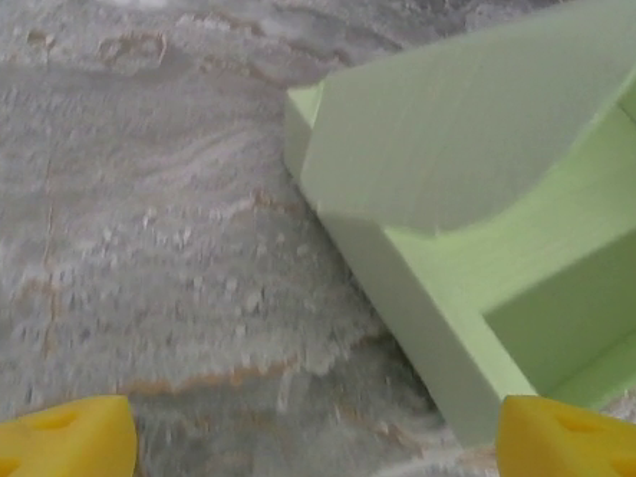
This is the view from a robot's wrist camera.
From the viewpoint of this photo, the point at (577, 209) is 0.208 metres away.
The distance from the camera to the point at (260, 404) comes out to 0.154 metres.
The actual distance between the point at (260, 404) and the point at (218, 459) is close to 0.017 metres.
